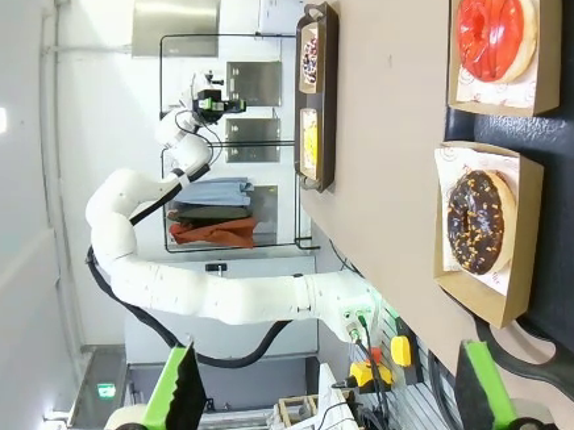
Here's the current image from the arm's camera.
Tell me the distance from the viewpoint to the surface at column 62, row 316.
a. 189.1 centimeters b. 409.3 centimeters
b.
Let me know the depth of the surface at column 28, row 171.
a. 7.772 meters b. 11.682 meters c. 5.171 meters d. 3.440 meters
d.
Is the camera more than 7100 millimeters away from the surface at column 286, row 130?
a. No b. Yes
a.
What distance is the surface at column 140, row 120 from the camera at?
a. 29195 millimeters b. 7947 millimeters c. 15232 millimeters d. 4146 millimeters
d.
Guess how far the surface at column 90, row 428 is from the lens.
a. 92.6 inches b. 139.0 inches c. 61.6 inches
b.
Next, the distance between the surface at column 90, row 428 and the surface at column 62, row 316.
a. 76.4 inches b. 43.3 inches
b.
